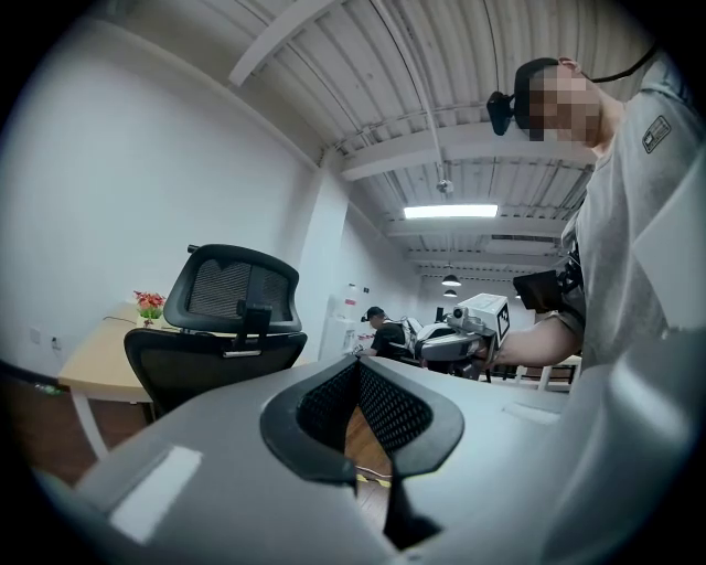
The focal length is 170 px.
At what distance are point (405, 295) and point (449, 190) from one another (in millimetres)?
3932

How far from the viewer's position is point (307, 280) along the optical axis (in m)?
1.615

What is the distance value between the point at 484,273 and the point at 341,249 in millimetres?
4816

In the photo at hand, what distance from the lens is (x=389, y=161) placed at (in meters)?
1.530

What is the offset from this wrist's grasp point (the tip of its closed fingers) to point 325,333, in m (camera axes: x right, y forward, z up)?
(-0.367, 1.896, -0.634)

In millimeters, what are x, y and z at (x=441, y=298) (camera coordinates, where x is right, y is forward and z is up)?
(2845, 5047, -637)

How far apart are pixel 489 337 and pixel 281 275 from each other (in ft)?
1.501

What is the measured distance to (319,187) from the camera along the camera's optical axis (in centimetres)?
165.3

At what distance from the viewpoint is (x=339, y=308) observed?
2052mm

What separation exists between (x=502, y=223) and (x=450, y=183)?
183.3cm

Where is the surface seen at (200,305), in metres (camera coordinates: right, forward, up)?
(-0.313, 0.264, -0.053)

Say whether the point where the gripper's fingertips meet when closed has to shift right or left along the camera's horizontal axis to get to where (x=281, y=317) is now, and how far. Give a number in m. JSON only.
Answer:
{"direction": "left", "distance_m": 0.202}

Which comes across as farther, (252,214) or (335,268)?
(335,268)

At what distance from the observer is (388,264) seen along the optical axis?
3906 millimetres

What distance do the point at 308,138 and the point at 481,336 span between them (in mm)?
2242

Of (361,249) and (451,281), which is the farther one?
(451,281)

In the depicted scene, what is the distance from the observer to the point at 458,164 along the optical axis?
5.346ft

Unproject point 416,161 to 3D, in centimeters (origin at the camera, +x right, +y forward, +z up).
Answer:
(63.7, 144.8, 121.3)

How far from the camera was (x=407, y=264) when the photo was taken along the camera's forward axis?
5.084 m

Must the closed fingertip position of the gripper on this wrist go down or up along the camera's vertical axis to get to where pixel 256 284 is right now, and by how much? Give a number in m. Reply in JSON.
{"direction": "up", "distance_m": 0.041}

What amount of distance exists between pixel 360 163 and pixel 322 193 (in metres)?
0.581

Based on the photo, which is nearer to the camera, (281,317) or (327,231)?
(281,317)

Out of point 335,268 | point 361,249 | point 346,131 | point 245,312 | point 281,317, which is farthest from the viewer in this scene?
point 361,249

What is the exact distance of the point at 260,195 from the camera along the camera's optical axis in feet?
4.383

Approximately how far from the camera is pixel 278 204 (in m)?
1.505

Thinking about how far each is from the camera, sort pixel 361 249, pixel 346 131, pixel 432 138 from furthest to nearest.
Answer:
pixel 361 249 > pixel 346 131 > pixel 432 138

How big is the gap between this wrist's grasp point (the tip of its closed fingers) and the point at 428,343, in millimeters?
123
